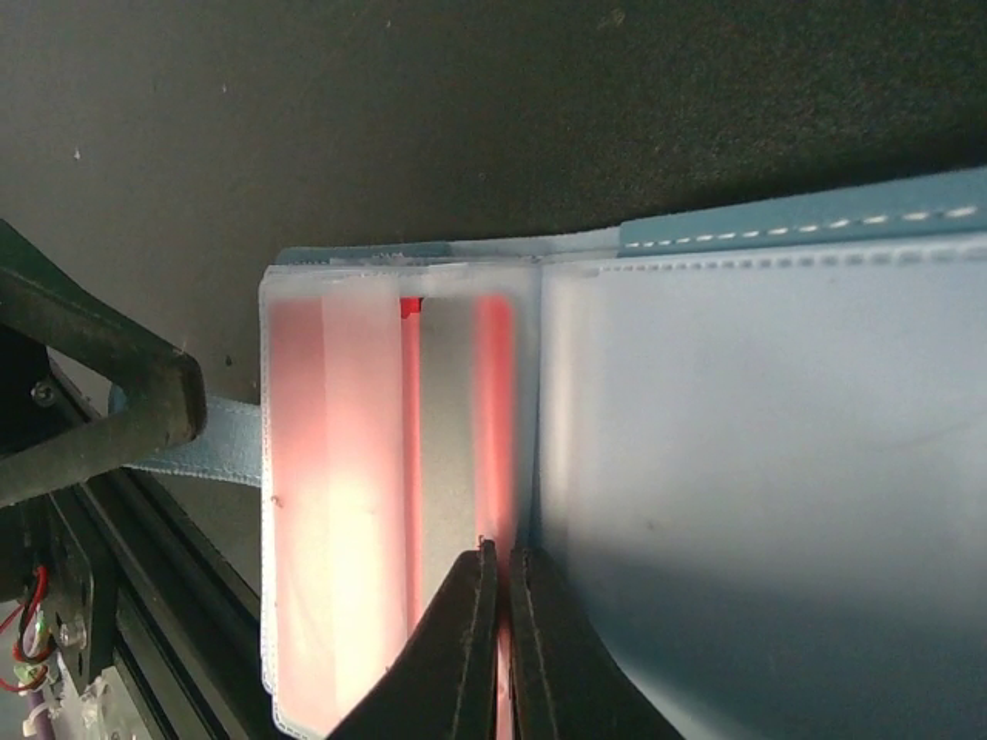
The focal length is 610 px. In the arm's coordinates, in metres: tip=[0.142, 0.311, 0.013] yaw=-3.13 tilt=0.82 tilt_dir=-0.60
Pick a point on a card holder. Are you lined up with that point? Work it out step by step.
Card holder: at (771, 463)
Where the gripper would land if lowered vertically: (504, 581)
Gap right in the picture ≈ 0.039 m
Gap up in the picture ≈ 0.023 m
Picture right, in the arm's axes = (cos(yaw), sin(yaw)) = (cos(-3.13), sin(-3.13)) = (-1.000, -0.012)
Picture up, in the arm's axes = (-sin(yaw), cos(yaw)) = (0.012, -1.000)
Move = gap right * picture right + gap up * picture up = 0.039 * (-1.000, -0.012) + 0.023 * (0.012, -1.000) = (-0.039, -0.023) m
Goal = tip + move = (0.142, 0.311) + (-0.039, -0.023) = (0.103, 0.288) m
Length of the move = sqrt((-0.039)^2 + (-0.023)^2) = 0.045 m
Lined up (within 0.02 m)? 0.045 >= 0.02, so no
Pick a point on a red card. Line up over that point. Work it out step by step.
Red card: at (309, 509)
Where the gripper would land if lowered vertically: (504, 581)
Gap right in the picture ≈ -0.037 m
Gap up in the picture ≈ 0.008 m
Picture right, in the arm's axes = (cos(yaw), sin(yaw)) = (cos(-3.13), sin(-3.13)) = (-1.000, -0.012)
Picture up, in the arm's axes = (-sin(yaw), cos(yaw)) = (0.012, -1.000)
Move = gap right * picture right + gap up * picture up = -0.037 * (-1.000, -0.012) + 0.008 * (0.012, -1.000) = (0.037, -0.008) m
Goal = tip + move = (0.142, 0.311) + (0.037, -0.008) = (0.179, 0.303) m
Length of the move = sqrt(0.037^2 + (-0.008)^2) = 0.038 m
Already lined up (within 0.02 m)? 0.038 >= 0.02, so no
